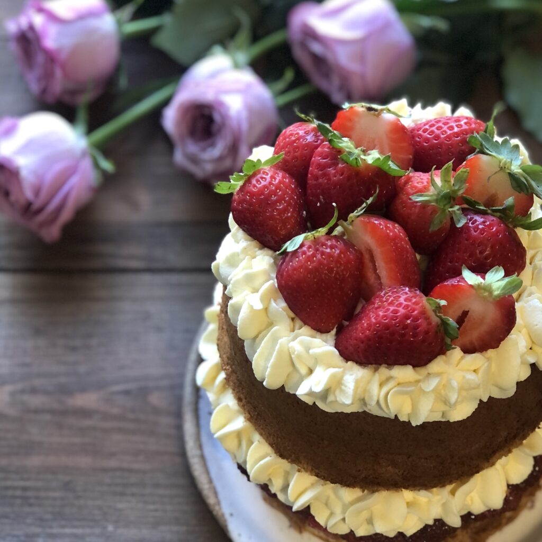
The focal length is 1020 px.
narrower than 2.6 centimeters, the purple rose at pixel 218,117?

nope

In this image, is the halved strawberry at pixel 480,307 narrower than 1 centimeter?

nope

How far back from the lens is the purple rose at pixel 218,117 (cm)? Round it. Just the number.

49

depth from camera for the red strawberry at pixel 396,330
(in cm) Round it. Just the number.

33

